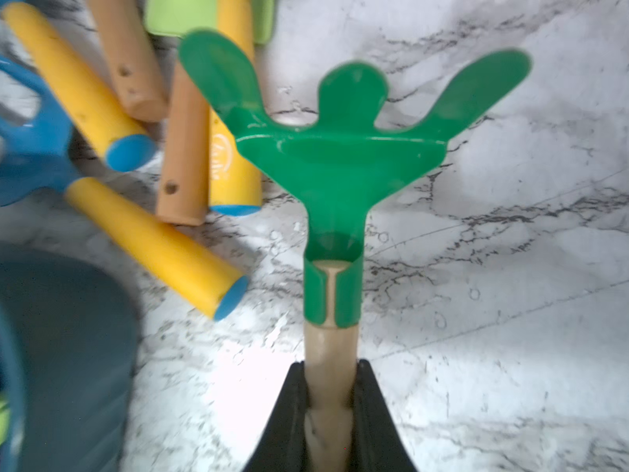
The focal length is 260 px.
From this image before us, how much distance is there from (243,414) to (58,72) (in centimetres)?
20.0

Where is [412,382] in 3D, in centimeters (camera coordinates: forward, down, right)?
(14.0, 7.2, 5.2)

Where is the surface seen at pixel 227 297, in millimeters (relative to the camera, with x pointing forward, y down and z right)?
(130, 27, -41)

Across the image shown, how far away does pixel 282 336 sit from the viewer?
14.9 cm

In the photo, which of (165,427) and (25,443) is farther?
(165,427)

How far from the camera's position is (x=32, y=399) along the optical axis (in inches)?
3.87

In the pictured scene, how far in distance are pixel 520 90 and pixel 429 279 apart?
0.106 metres

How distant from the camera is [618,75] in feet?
0.420

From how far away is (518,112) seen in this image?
134 mm

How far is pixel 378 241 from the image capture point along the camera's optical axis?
14.3 cm

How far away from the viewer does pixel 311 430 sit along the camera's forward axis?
0.077m

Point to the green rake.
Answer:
(342,164)

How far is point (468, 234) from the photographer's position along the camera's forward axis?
0.449 ft

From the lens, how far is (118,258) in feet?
0.536

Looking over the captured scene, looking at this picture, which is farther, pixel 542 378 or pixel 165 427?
pixel 165 427

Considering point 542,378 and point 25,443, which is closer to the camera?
point 25,443

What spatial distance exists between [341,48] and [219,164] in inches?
3.64

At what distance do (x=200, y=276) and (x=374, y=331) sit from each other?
92mm
